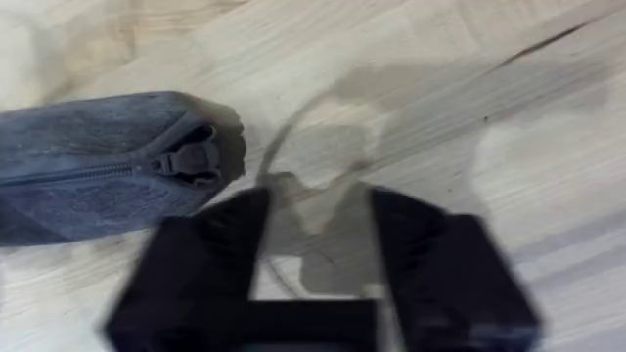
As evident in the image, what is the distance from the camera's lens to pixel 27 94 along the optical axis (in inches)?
10.47

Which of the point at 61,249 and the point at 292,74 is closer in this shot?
the point at 292,74

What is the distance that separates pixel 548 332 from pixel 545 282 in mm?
33

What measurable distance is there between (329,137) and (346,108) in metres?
0.022

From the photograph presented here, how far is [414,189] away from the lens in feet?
0.756

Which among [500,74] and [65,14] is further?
[65,14]

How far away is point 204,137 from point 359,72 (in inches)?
4.17

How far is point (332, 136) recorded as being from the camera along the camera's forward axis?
236 millimetres

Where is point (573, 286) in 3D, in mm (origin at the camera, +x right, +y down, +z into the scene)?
(158, 71, 221)

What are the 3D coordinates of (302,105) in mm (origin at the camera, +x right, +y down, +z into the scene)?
(-10, -44, 237)

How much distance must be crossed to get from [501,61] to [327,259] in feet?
0.547

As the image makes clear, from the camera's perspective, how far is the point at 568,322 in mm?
223

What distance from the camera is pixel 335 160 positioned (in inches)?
9.31

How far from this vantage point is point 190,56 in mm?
246

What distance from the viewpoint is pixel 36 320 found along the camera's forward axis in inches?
11.01

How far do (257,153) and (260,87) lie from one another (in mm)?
44

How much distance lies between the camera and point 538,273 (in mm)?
223

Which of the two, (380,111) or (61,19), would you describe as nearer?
(380,111)

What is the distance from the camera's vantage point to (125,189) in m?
0.186

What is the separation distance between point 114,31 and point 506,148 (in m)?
0.275

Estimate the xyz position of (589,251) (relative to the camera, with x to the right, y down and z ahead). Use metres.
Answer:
(0.166, 0.049, 0.218)
